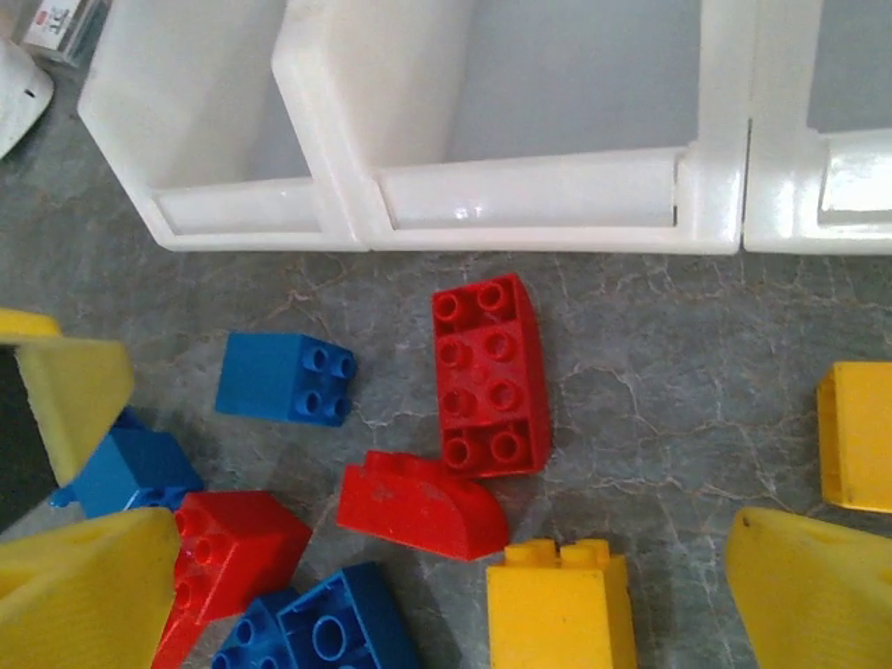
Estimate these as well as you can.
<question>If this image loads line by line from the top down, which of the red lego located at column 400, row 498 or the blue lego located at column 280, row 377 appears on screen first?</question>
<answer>the blue lego</answer>
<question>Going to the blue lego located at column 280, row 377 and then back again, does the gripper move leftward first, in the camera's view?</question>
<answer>yes</answer>
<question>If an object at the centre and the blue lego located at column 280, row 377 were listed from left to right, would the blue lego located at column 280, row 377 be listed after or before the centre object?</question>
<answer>before</answer>
